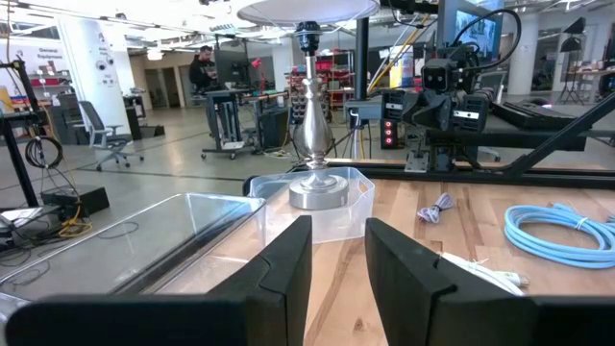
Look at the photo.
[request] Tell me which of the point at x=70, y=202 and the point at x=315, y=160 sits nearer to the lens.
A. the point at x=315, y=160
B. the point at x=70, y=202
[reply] A. the point at x=315, y=160
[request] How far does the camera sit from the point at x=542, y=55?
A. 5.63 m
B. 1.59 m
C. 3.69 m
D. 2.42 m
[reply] C. 3.69 m
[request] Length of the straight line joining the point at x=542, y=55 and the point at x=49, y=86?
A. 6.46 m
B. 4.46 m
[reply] A. 6.46 m
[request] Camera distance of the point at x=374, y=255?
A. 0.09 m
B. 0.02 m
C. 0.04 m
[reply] A. 0.09 m
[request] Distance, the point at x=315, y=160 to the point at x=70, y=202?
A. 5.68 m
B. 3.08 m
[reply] B. 3.08 m
